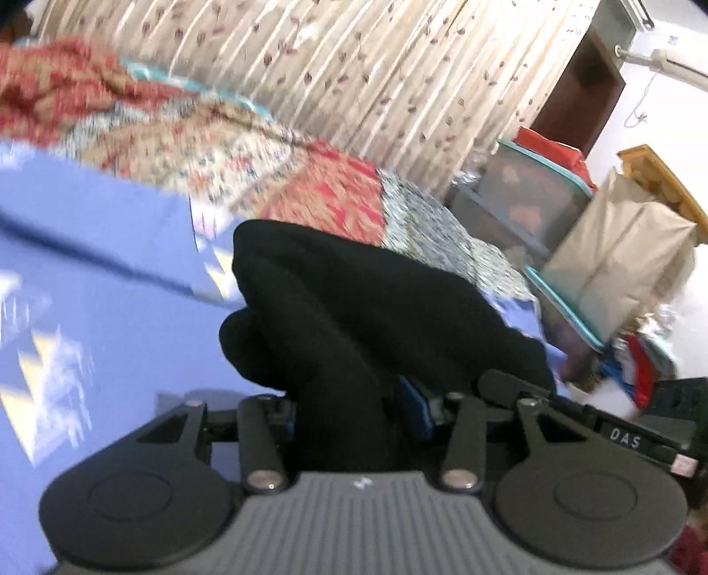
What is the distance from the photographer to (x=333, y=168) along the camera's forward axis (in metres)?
0.769

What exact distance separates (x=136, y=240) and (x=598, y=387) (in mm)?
1024

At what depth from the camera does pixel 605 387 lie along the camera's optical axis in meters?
0.667

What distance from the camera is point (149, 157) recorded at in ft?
1.379

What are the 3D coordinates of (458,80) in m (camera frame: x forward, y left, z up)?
(1.044, -0.377, 0.882)

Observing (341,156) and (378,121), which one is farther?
(378,121)

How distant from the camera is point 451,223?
92.3cm

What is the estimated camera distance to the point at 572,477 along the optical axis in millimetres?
52

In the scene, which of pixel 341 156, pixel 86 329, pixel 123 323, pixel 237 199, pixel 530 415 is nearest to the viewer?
pixel 530 415

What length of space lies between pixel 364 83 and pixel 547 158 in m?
0.747

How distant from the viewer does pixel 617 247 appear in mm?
688

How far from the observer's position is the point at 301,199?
1.843ft

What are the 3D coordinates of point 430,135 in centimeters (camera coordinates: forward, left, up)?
(120.3, -27.5, 69.1)

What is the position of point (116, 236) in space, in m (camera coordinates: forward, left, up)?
(0.342, 0.328, 0.090)

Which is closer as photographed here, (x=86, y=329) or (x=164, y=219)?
(x=86, y=329)

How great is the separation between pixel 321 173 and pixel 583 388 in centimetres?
91.6

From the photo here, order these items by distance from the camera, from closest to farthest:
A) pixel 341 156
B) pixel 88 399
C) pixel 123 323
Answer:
pixel 88 399 < pixel 123 323 < pixel 341 156

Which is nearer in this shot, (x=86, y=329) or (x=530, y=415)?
(x=530, y=415)

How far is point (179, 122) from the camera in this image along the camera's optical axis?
559 millimetres

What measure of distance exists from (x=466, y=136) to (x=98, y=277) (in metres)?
1.368

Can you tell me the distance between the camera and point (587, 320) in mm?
748

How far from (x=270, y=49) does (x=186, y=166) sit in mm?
728

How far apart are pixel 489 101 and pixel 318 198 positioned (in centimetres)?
104.6
